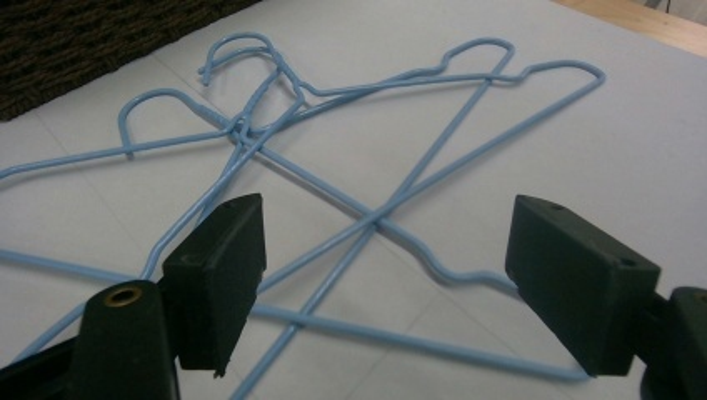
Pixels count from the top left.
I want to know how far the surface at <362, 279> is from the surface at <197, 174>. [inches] 4.7 in.
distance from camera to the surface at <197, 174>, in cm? 22.1 cm.
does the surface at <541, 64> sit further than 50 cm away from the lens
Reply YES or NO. NO.
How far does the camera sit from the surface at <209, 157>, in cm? 22.9 cm.
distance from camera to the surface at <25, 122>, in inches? 9.7 in.
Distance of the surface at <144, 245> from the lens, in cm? 19.4 cm.
